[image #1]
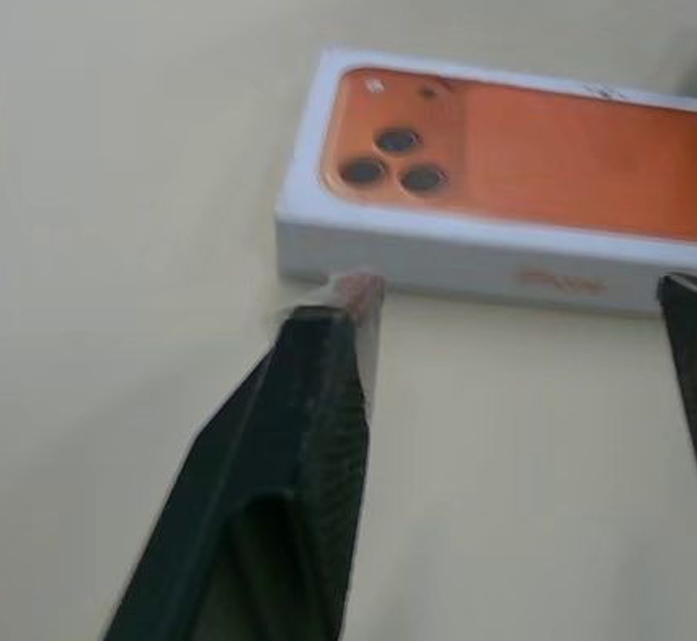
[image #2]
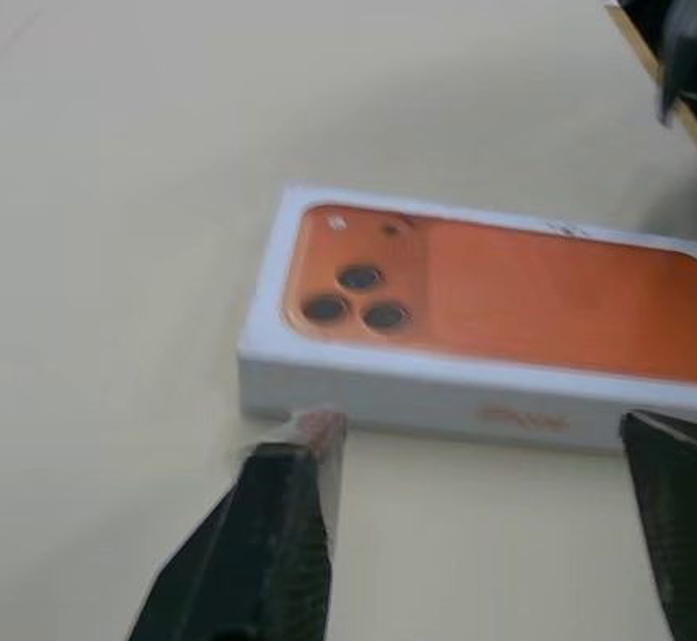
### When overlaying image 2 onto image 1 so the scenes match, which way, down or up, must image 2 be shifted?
up

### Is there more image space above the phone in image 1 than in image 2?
no

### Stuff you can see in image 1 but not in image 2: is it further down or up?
down

